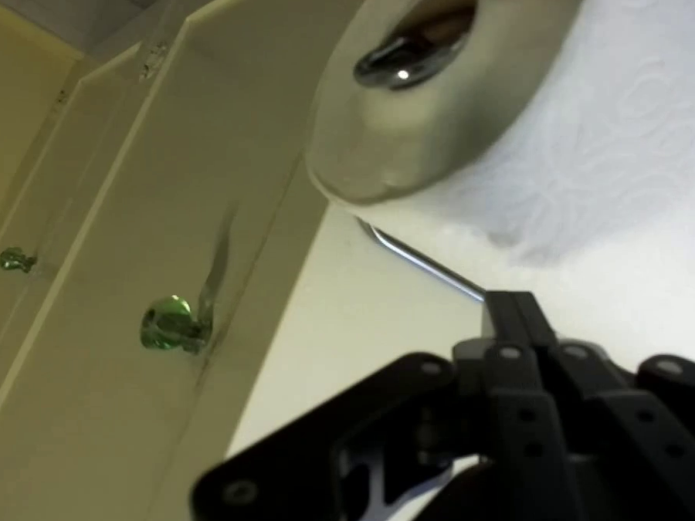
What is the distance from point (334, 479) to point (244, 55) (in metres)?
0.433

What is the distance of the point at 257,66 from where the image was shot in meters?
0.435

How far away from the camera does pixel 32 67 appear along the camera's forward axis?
1035 millimetres

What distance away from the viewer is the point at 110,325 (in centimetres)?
43.3

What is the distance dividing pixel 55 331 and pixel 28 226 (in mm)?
325

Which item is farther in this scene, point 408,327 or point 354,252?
point 408,327

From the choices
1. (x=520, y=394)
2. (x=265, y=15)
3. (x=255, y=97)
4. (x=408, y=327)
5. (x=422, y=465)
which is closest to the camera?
(x=520, y=394)

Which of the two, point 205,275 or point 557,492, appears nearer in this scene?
point 557,492

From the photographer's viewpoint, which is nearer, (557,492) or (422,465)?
(557,492)

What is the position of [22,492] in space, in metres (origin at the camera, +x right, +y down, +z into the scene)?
(-0.226, 0.163, 0.421)

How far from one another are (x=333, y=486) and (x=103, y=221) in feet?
1.741

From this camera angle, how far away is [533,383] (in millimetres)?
109

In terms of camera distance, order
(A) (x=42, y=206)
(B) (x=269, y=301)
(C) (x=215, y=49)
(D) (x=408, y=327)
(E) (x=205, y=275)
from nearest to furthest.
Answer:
(B) (x=269, y=301) < (D) (x=408, y=327) < (E) (x=205, y=275) < (C) (x=215, y=49) < (A) (x=42, y=206)

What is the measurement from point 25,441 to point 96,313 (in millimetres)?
112

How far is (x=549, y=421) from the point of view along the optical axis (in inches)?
3.64

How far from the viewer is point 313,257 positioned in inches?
10.73

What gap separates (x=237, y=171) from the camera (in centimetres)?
37.5

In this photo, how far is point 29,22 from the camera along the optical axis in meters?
1.009

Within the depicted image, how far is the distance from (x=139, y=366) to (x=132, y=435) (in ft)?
0.152

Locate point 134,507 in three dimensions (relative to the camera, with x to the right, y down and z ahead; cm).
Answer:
(-10.6, 12.4, 29.5)

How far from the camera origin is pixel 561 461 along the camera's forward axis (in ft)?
0.270

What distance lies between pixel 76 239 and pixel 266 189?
0.342 m

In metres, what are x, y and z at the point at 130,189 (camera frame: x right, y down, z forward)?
(-0.197, -0.065, 0.543)
